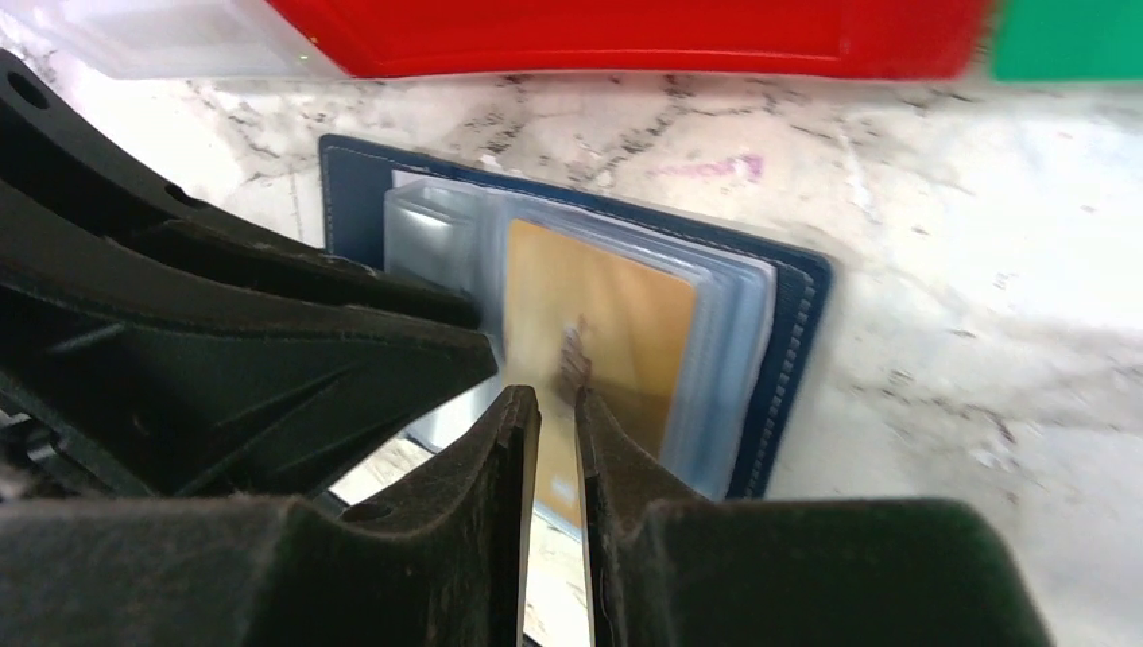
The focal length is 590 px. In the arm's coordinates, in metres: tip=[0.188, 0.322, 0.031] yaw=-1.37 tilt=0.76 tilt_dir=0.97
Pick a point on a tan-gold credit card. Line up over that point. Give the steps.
Tan-gold credit card: at (597, 309)
Going straight down, the gripper lands at: (573, 387)
Error right in the image ≈ 0.007 m
Error up in the image ≈ 0.023 m
Image right, in the arm's axes = (cos(yaw), sin(yaw)) = (cos(-1.37), sin(-1.37)) = (0.199, -0.980)
Image up, in the arm's axes = (-sin(yaw), cos(yaw)) = (0.980, 0.199)
Move = error right · image right + error up · image up = 0.007 · (0.199, -0.980) + 0.023 · (0.980, 0.199) = (0.024, -0.002) m
Target = tip + move = (0.188, 0.322) + (0.024, -0.002) = (0.212, 0.320) m
Length of the move = √(0.024² + (-0.002)²) = 0.024 m
Lined up before the move (within 0.02 m)? 0.024 ≥ 0.02, so no
